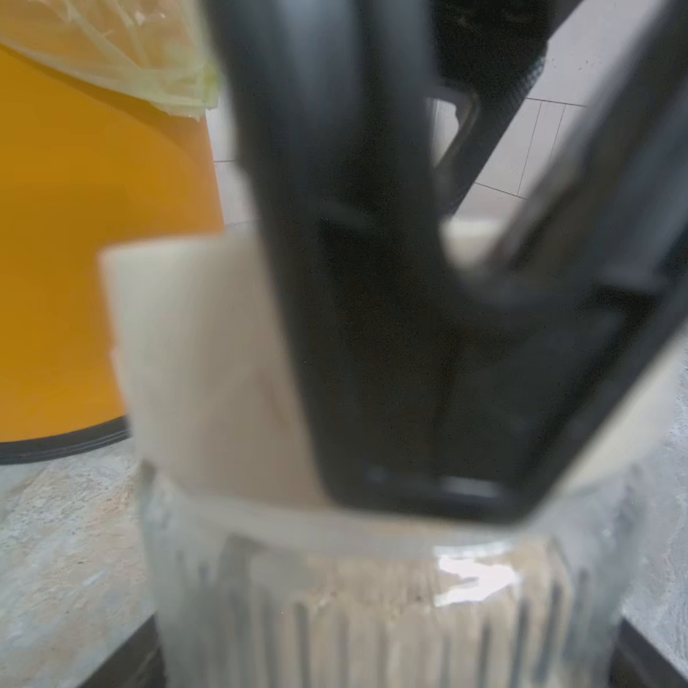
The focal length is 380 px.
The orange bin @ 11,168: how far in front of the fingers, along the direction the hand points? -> 4.4 in
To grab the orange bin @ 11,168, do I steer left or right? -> left
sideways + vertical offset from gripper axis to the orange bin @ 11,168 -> 6.0 in left; 3.3 in up
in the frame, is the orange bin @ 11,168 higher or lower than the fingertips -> higher
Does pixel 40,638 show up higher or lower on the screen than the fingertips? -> lower
